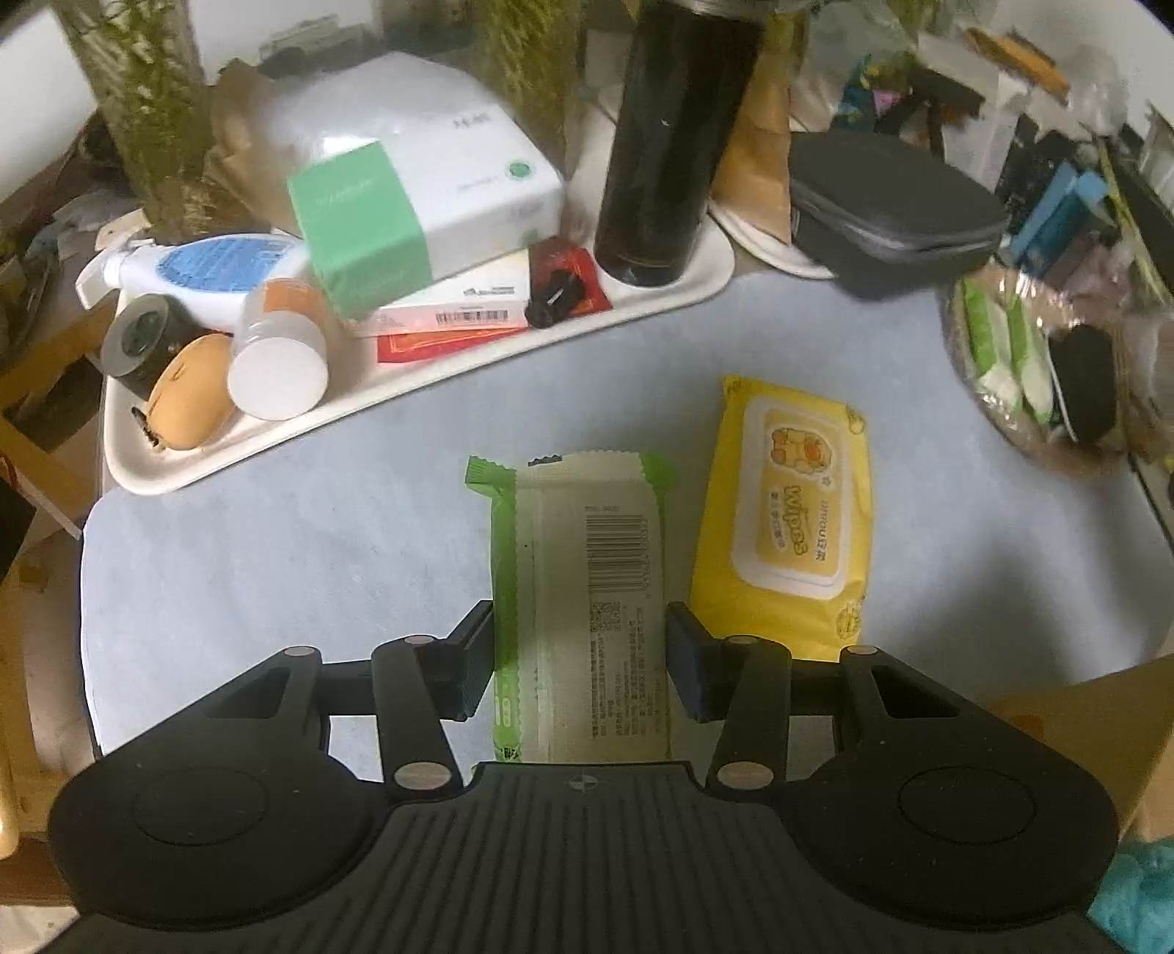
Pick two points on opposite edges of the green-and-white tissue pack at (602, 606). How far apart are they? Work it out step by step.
Actual size ≈ 4.5 cm
Edge pixels: (494, 612), (664, 604)
Size in pixels = √((664 - 494)² + (612 - 604)²) = 170 px
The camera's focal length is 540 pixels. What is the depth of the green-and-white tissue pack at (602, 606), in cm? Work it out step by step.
Distance = focal length × actual size / size in pixels = 540 × 4.5 / 170 = 14.3 cm
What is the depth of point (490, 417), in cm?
27.9
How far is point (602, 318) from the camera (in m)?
0.302
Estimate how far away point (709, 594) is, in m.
0.229
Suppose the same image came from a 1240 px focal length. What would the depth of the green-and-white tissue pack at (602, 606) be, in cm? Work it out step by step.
Distance = focal length × actual size / size in pixels = 1240 × 4.5 / 170 = 32.8 cm
